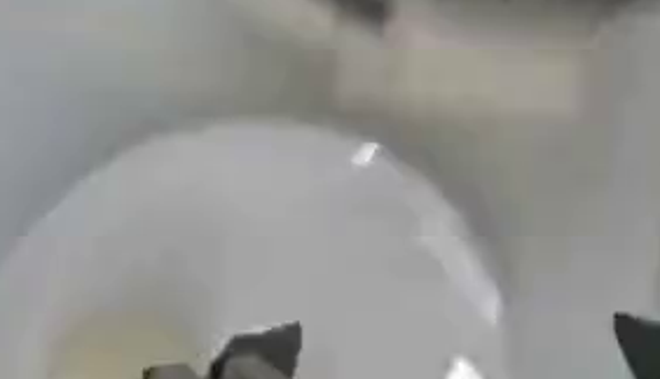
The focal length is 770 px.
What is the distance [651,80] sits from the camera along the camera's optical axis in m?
0.531

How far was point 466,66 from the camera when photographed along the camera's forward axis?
495 millimetres

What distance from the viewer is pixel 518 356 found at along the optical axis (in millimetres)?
506

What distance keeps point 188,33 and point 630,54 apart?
0.307 meters

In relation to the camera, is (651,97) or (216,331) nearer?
(216,331)

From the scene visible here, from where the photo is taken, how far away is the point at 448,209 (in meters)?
0.463

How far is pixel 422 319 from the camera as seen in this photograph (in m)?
0.480

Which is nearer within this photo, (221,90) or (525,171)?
(221,90)

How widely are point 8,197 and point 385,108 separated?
0.718ft

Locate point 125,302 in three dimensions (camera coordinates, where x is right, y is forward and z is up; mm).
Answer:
(-110, 439, -62)

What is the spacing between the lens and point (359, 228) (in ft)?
1.535

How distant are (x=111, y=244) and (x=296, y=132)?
117 millimetres

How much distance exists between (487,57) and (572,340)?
0.203 m

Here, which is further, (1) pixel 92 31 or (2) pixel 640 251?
(2) pixel 640 251

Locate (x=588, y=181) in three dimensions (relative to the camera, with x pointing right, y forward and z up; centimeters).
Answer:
(18.2, 51.9, 0.5)

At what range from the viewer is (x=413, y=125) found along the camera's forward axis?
0.487 metres

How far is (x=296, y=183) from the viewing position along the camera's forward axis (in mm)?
453

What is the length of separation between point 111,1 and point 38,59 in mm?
50

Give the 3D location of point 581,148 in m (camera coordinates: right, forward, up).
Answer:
(0.176, 0.517, 0.028)

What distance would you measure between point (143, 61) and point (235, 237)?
0.112 m

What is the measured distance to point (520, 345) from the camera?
50.6 centimetres
